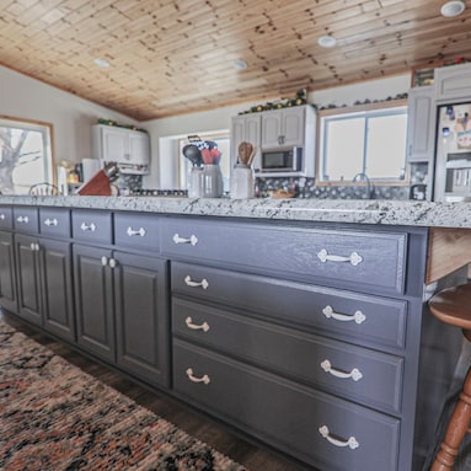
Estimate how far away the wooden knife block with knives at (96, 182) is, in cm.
208.3
